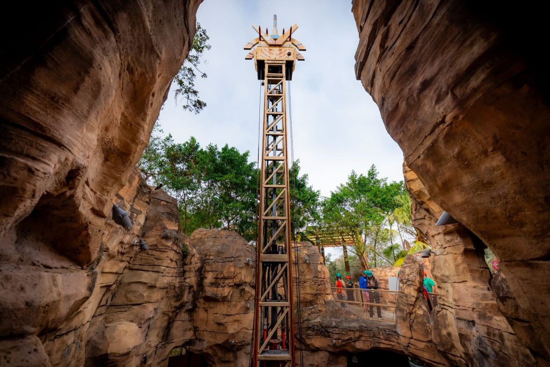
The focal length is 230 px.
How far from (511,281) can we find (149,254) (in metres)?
9.50

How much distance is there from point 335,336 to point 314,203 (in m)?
8.65

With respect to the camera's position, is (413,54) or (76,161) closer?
(76,161)

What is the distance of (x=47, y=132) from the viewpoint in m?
1.72

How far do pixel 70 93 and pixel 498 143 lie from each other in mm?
3679

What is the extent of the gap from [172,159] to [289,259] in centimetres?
1216

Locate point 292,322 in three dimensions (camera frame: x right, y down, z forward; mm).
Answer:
(434, 3445, 5688)

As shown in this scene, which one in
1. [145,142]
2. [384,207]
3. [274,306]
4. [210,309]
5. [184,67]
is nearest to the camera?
[145,142]

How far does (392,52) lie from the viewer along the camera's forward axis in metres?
3.13

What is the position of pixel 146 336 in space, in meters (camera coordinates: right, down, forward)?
(-4.51, 5.35, 8.02)

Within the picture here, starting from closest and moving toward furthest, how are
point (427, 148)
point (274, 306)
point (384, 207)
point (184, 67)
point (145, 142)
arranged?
point (427, 148) → point (145, 142) → point (274, 306) → point (184, 67) → point (384, 207)

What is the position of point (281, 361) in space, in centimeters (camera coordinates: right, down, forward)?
(18, 477, 613)

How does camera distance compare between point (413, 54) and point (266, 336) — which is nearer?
point (413, 54)

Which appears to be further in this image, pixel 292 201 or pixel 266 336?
pixel 292 201

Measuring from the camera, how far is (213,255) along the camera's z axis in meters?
10.8

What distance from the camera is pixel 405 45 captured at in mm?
2842

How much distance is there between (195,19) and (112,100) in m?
2.66

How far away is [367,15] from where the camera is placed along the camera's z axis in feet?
12.4

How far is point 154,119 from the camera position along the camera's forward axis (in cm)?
355

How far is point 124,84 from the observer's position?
265 cm

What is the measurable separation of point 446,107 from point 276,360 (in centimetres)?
631

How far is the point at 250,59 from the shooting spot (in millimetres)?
9555

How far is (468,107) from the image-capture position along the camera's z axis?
6.84 feet
